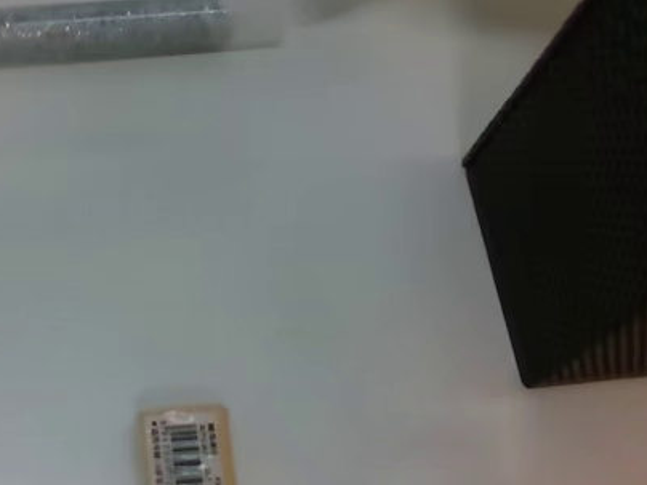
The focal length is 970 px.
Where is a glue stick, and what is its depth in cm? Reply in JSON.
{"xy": [36, 31], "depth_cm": 27.7}
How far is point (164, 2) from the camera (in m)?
0.285
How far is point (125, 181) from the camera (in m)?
0.275
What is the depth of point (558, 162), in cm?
23.6
